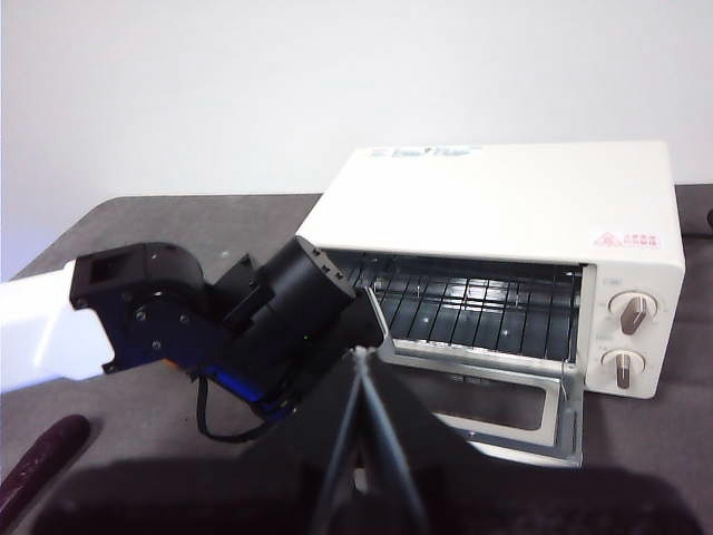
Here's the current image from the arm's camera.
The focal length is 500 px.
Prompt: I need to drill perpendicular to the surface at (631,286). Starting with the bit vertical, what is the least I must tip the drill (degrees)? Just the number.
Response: 87

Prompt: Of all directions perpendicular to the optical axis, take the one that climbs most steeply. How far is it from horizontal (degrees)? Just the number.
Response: 52

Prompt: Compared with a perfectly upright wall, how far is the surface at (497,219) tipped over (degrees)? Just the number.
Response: 89

